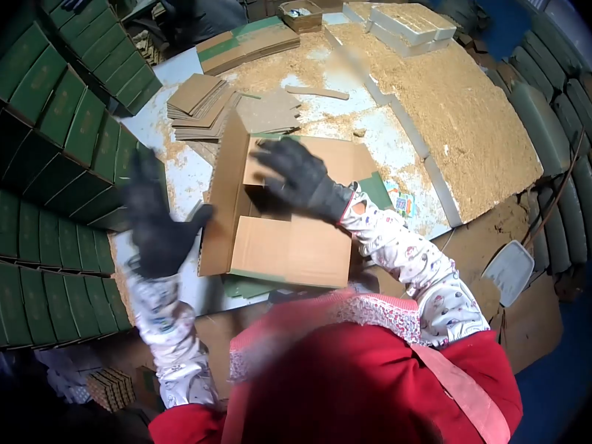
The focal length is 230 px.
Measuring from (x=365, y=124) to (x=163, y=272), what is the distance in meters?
0.72

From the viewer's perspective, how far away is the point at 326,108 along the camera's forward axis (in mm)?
709

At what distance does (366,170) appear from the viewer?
1.816 ft

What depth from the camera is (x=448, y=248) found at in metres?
1.39

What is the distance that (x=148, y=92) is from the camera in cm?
74.2

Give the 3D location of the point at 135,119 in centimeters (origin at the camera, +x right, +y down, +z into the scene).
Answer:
(-72.3, -45.4, 75.9)

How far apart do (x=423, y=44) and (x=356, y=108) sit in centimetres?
49.4

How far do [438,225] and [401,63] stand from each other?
64.6 cm

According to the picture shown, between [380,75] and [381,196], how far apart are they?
0.48 metres

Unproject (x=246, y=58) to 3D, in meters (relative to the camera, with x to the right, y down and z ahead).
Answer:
(-0.204, -0.671, 0.744)

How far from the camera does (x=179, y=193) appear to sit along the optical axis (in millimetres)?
682

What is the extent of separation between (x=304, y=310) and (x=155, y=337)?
21.2cm

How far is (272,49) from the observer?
74.9 cm

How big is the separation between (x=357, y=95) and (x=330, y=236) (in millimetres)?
627

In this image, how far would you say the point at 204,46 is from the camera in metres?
0.76

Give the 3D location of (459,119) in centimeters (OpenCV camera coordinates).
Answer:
(60.7, -37.3, 61.4)

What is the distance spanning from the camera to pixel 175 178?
69.3cm

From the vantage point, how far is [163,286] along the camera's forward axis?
208 mm
